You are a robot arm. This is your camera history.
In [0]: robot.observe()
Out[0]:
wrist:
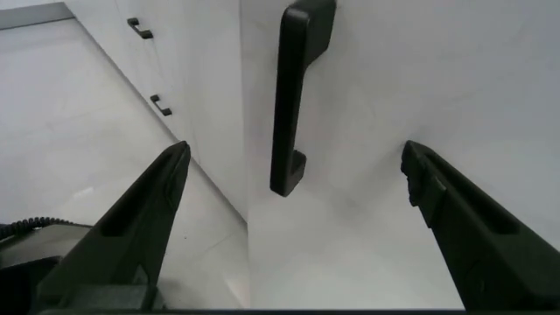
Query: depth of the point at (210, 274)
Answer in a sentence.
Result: The range from the camera to the point at (210, 274) is 69.9 cm.
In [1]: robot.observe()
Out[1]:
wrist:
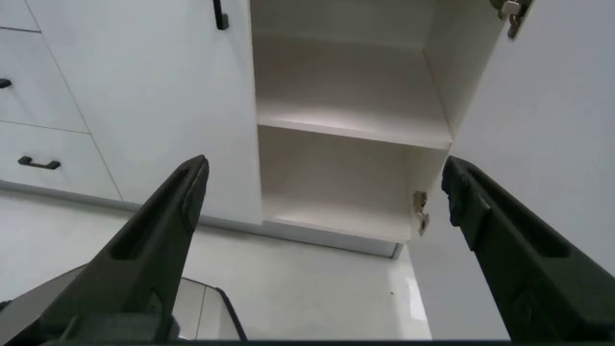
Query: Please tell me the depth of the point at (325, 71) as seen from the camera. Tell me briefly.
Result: The point at (325, 71) is at a depth of 75.3 cm.
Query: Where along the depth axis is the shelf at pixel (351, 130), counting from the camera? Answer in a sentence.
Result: Measured from the camera, the shelf at pixel (351, 130) is 58.1 cm away.
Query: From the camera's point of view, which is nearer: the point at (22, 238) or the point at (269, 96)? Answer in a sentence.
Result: In this photo, of the point at (22, 238) and the point at (269, 96), the one closer to the camera is the point at (269, 96).
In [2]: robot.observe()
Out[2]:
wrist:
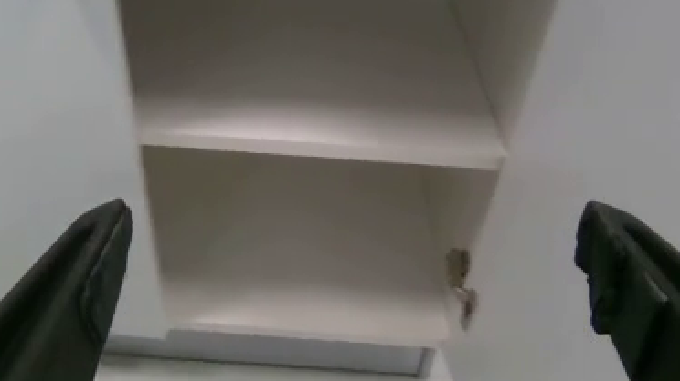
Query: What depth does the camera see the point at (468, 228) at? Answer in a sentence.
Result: Judging by eye, the point at (468, 228) is 70.9 cm from the camera.
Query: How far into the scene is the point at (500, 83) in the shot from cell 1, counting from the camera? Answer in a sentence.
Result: The camera is separated from the point at (500, 83) in the shot from cell 1 by 43.5 cm.
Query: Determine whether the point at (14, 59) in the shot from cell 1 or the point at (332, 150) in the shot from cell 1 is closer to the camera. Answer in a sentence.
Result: Weighing the point at (14, 59) in the shot from cell 1 against the point at (332, 150) in the shot from cell 1 for camera distance, the nearer is the point at (14, 59) in the shot from cell 1.
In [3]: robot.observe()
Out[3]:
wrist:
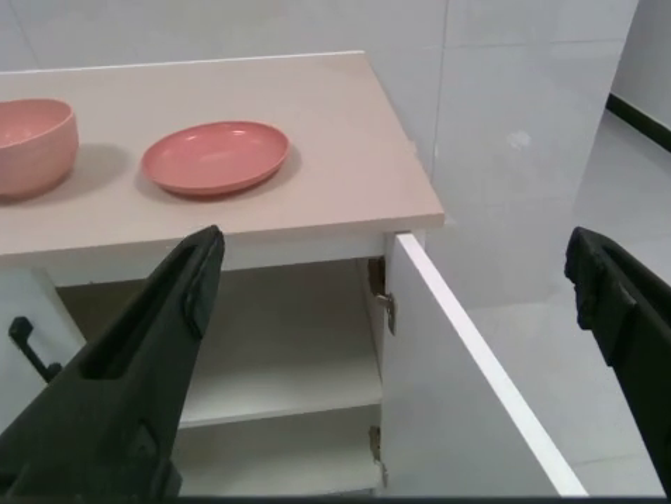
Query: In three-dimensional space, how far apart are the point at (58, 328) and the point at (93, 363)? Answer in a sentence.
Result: The segment joining the point at (58, 328) and the point at (93, 363) has a length of 51.5 cm.
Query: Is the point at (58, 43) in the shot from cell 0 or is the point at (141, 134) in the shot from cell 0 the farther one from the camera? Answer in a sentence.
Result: Of the two, the point at (58, 43) in the shot from cell 0 and the point at (141, 134) in the shot from cell 0, the farther is the point at (58, 43) in the shot from cell 0.
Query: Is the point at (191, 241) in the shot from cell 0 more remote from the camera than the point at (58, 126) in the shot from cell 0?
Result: Nope.
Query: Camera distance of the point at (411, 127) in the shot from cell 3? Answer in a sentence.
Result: The depth of the point at (411, 127) in the shot from cell 3 is 105.0 cm.
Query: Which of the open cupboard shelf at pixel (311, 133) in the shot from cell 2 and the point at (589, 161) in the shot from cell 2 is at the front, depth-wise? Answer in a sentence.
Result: The nearer to the camera, of the open cupboard shelf at pixel (311, 133) in the shot from cell 2 and the point at (589, 161) in the shot from cell 2, is the point at (589, 161) in the shot from cell 2.
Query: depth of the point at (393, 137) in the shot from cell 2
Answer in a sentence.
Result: The point at (393, 137) in the shot from cell 2 is at a depth of 61.0 cm.
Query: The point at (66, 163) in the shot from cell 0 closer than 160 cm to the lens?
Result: Yep.
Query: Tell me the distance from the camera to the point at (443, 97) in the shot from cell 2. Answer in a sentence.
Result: From where the picture was taken, the point at (443, 97) in the shot from cell 2 is about 68.2 cm away.
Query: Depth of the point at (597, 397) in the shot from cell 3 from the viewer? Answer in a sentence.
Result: The camera sees the point at (597, 397) in the shot from cell 3 at a depth of 108.4 cm.
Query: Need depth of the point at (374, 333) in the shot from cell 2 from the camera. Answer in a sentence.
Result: The camera sees the point at (374, 333) in the shot from cell 2 at a depth of 75.4 cm.
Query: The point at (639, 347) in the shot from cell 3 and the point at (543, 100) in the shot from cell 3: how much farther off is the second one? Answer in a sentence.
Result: The point at (543, 100) in the shot from cell 3 is farther from the camera than the point at (639, 347) in the shot from cell 3 by 94.2 cm.
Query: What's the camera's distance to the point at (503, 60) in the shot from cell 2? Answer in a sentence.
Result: From where the picture was taken, the point at (503, 60) in the shot from cell 2 is about 63.4 cm away.
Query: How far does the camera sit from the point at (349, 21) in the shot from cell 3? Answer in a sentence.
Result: From the lens, the point at (349, 21) in the shot from cell 3 is about 88.8 cm away.
